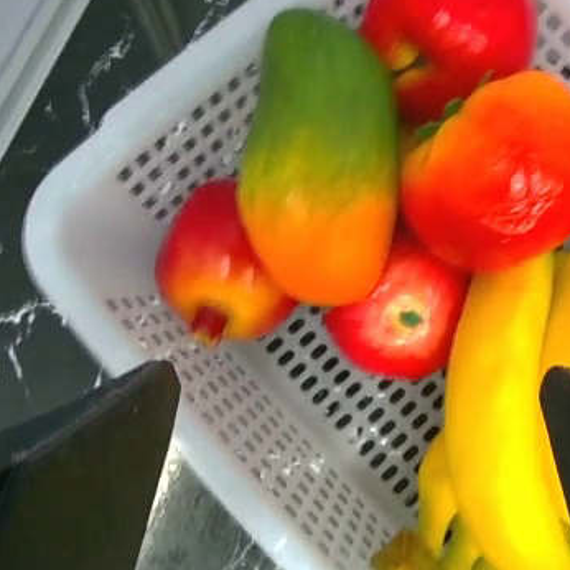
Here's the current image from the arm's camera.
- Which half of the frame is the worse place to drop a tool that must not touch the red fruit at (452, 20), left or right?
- right
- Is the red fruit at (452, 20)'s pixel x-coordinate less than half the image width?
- no
